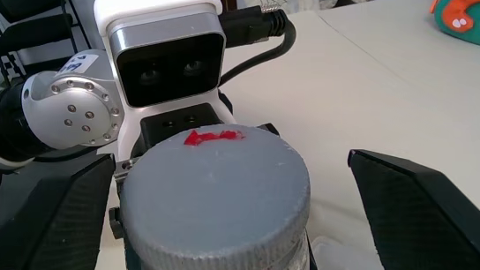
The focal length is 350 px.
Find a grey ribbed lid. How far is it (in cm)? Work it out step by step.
Position in the image: (214, 210)
Edge pixels: (121, 202), (308, 202)
Size in the image = 308 - 121 = 187 px
Real size ≈ 4.7 cm
Distance from the camera = focal length * real size / size in the image = 350 * 4.7 / 187 = 8.8 cm
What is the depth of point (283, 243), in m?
0.078
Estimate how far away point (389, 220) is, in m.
0.082
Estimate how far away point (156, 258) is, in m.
0.079
